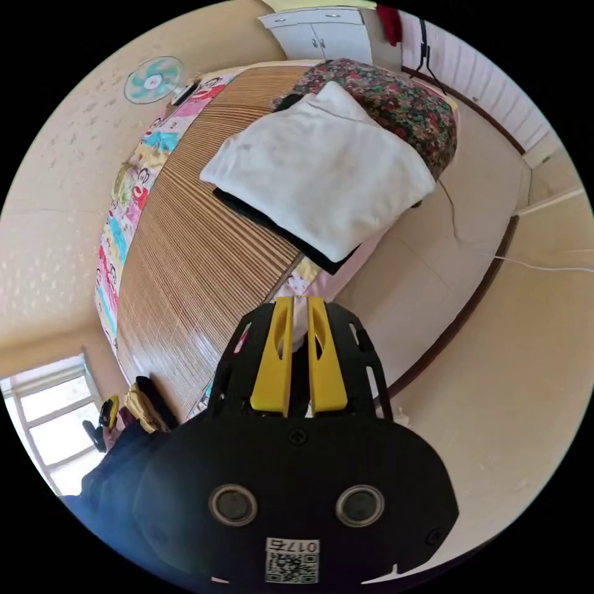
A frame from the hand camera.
1. What distance separates the point at <301, 266> from the point at <175, 215>? (Unit: millimeters)
468 mm
2. The point at <301, 266> — depth? (Unit: millimeters)
345 mm
3. Measure the straight-line distance from the point at <212, 192> to the point at <184, 331>. (Unit: millimeters)
395 mm
4. From the camera, how far is the point at <184, 331>? (Unit: millimeters)
442 mm
5. Quick one: depth of the point at <229, 219>? (Unit: millimeters)
364 mm
